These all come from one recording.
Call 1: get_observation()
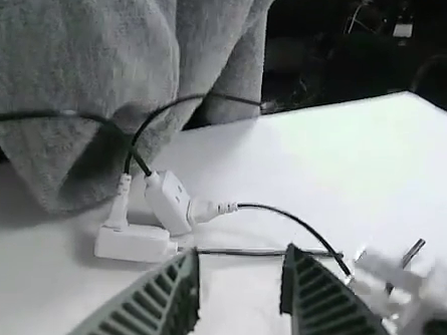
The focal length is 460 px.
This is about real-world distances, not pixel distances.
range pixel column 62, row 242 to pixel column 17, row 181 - 7.5 cm
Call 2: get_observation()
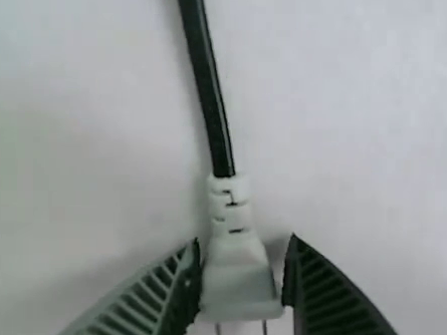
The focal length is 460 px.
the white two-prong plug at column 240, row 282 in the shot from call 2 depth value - 12.1 cm
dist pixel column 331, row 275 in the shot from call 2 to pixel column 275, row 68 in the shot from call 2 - 5.2 cm
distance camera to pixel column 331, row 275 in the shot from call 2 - 10.9 cm
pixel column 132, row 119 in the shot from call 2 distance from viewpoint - 11.8 cm
